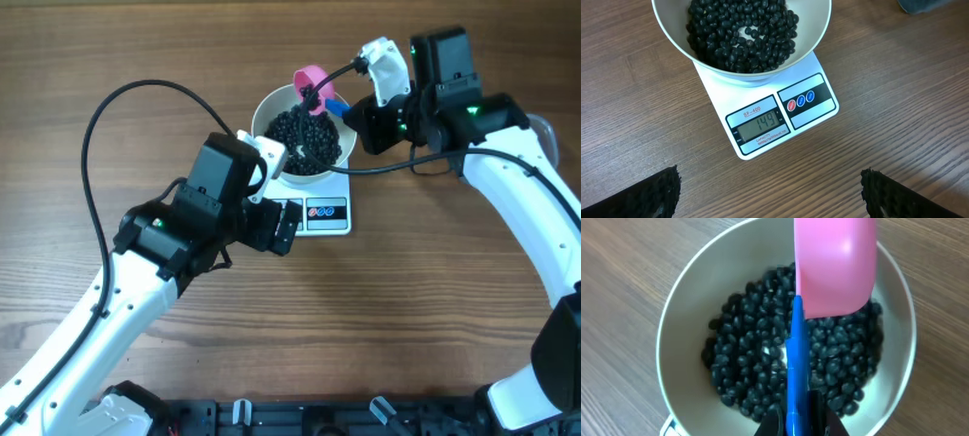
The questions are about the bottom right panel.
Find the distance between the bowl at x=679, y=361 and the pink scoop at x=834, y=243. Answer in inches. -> 5.9 in
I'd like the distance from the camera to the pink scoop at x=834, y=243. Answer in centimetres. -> 12.6 cm
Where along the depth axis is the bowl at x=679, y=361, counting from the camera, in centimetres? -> 22.8 cm
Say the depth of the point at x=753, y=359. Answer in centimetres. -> 24.7 cm
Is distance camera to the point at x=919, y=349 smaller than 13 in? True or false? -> true
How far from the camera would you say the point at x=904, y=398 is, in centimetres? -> 24.7 cm
